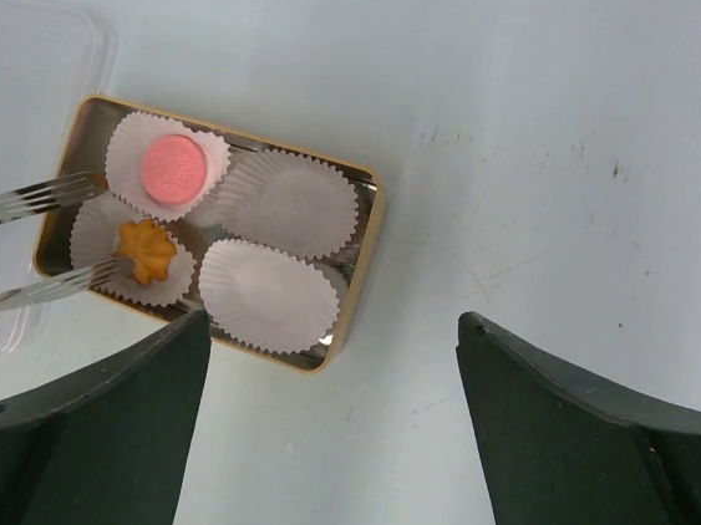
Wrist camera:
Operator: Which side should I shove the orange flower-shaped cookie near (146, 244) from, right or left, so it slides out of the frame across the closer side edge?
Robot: right
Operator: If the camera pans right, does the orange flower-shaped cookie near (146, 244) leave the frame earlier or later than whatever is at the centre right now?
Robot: earlier
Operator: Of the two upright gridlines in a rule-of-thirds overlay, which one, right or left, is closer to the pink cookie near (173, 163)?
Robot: left
